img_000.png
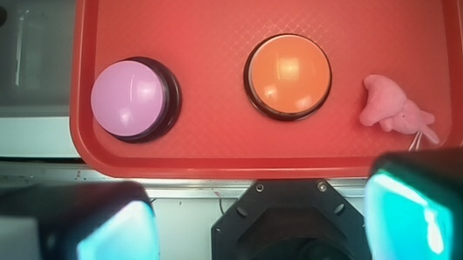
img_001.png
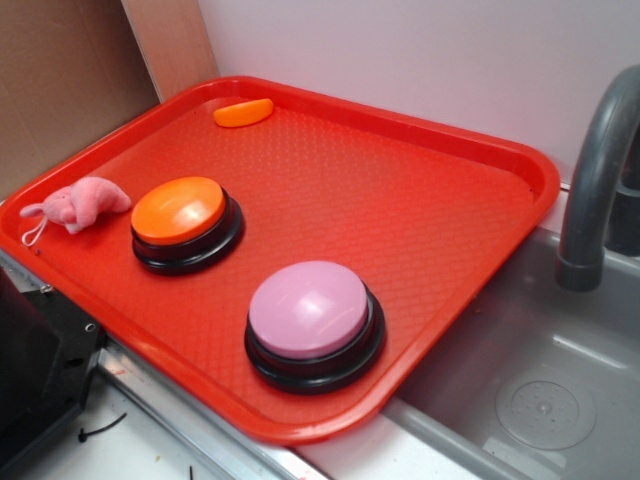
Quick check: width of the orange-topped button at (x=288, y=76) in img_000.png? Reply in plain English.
The orange-topped button at (x=288, y=76) in img_000.png: about 7.7cm.
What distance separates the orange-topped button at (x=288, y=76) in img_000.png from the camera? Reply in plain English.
The depth is 26.3cm.
